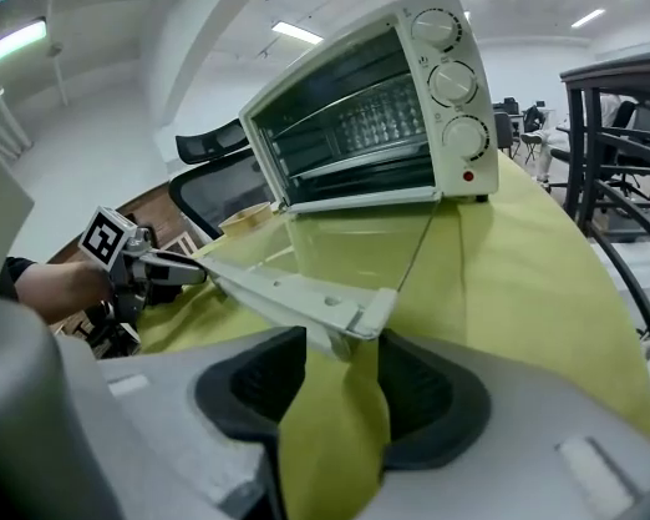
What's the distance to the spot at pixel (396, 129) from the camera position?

22.7 centimetres from the camera.

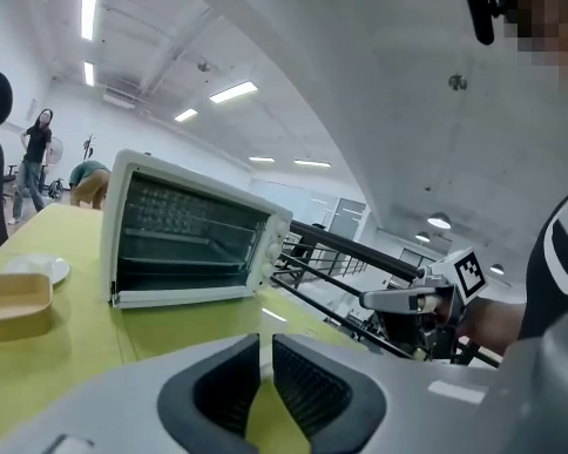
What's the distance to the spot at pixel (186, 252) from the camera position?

35.5 centimetres from the camera.

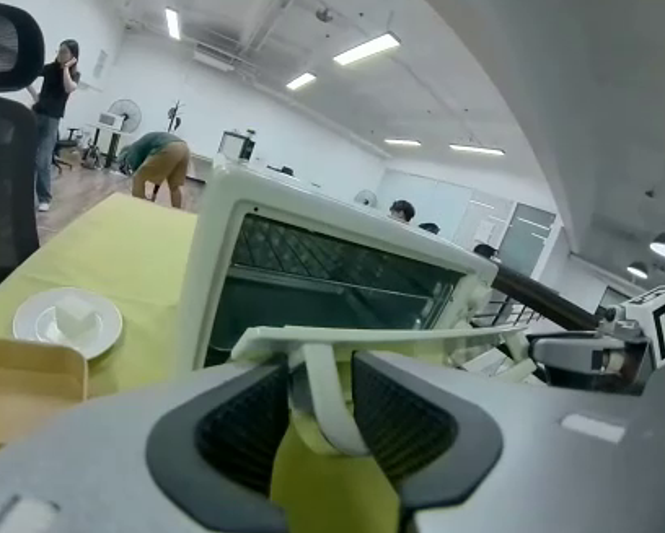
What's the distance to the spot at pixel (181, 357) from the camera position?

19.6 centimetres from the camera.

